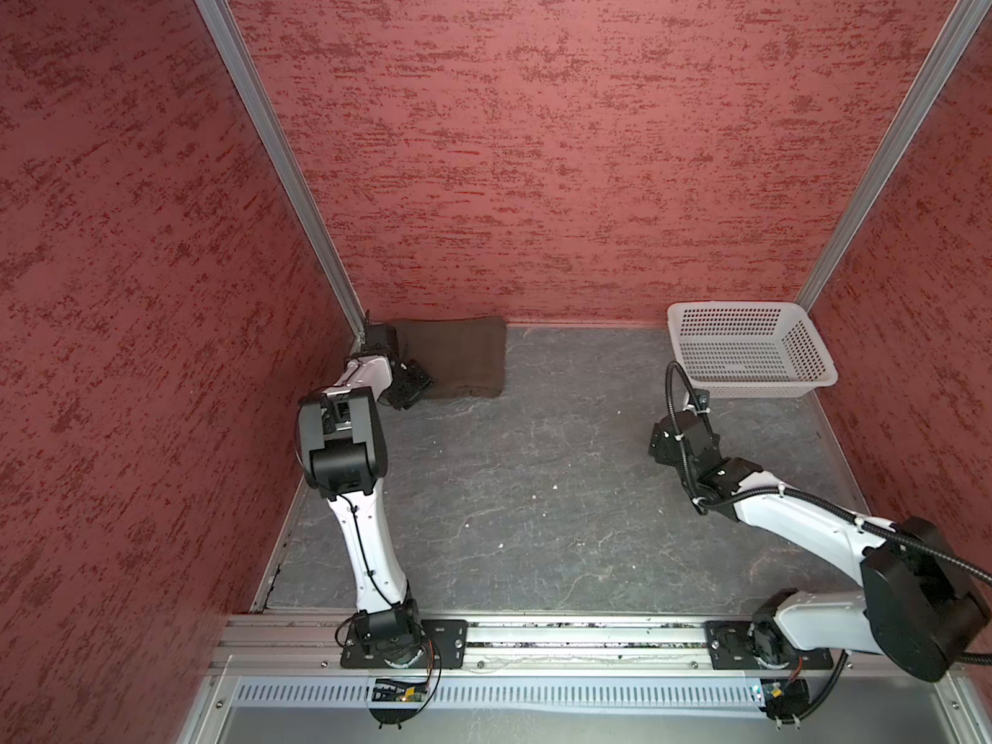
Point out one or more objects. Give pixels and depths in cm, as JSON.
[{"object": "white perforated plastic basket", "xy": [764, 349], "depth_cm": 117.9}, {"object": "white slotted cable duct", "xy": [509, 693], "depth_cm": 71.5}, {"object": "aluminium base rail", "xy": [508, 653], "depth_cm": 74.9}]
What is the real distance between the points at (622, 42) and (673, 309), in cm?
58.5
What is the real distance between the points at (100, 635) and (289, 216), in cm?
77.5
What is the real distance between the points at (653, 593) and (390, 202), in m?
0.961
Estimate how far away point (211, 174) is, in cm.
73.1
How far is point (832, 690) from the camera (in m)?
0.709
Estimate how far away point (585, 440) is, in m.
1.019
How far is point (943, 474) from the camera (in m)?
0.784
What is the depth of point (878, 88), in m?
0.819
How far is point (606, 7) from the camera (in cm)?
71.7
